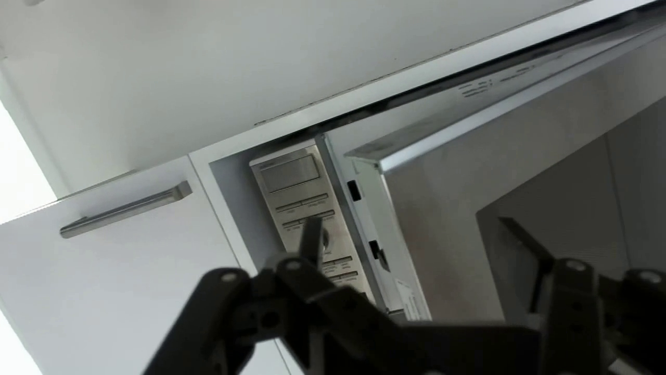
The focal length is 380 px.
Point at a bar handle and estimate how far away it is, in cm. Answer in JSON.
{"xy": [125, 208], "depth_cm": 44.7}
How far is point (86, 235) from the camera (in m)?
0.51
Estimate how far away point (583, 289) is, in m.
0.10
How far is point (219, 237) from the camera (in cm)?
47.7
